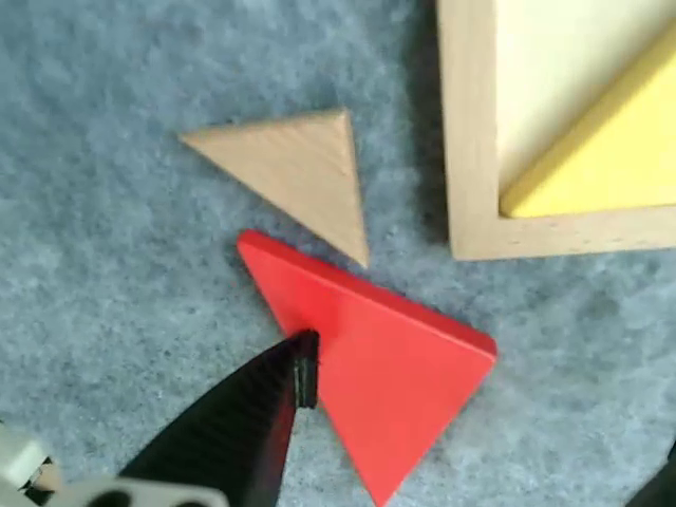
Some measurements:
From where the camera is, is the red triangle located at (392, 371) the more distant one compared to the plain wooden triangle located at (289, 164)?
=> yep
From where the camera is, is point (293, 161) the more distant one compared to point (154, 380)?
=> nope
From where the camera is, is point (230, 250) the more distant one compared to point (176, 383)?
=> nope
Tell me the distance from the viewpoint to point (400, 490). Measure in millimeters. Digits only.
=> 152
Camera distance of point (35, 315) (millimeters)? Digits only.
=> 135
